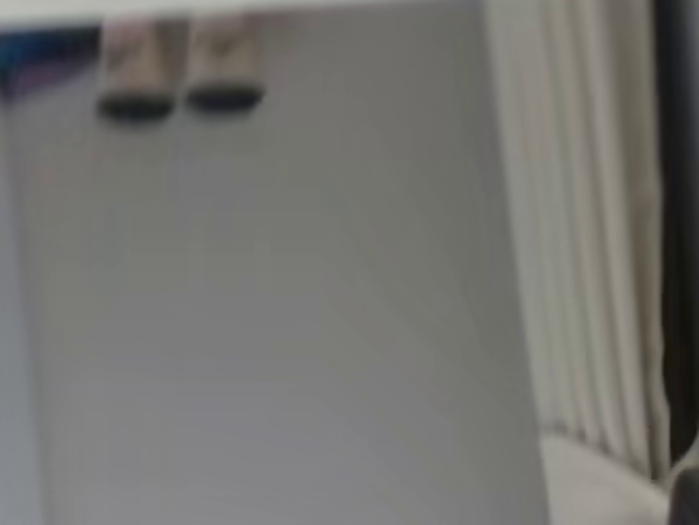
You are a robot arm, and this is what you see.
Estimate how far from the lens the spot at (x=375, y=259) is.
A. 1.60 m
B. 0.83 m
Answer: A
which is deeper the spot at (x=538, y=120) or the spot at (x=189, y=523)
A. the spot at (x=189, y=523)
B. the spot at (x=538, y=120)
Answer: A
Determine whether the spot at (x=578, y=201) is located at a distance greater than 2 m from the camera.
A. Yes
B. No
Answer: B
